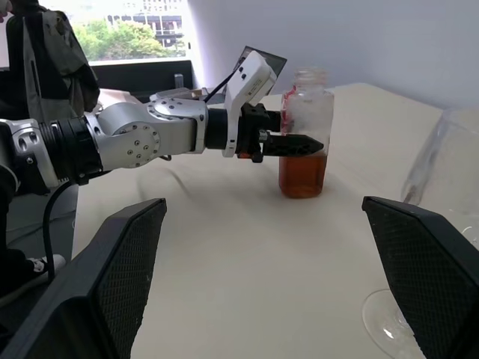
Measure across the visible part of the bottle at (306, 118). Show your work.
Real span ≈ 16.0 cm
Edges: (303, 197), (309, 67)
Span in the image = √((309 − 303)² + (197 − 67)²) = 130 px
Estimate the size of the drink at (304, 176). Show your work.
Real span ≈ 5.7 cm
Edges: (279, 176), (324, 176)
Span in the image = 324 − 279 = 45 px
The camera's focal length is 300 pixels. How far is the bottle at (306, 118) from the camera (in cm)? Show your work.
Depth = focal length × real span / span in the image = 300 × 16.0 / 130 = 36.9 cm
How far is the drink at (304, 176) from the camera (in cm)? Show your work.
Depth = focal length × real span / span in the image = 300 × 5.7 / 45 = 38.0 cm
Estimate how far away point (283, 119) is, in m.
0.355
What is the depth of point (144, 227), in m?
0.082
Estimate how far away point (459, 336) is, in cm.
6.1
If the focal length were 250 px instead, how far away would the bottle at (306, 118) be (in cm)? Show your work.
Depth = focal length × real span / span in the image = 250 × 16.0 / 130 = 30.8 cm
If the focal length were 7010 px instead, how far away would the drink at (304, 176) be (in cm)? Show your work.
Depth = focal length × real span / span in the image = 7010 × 5.7 / 45 = 887.9 cm
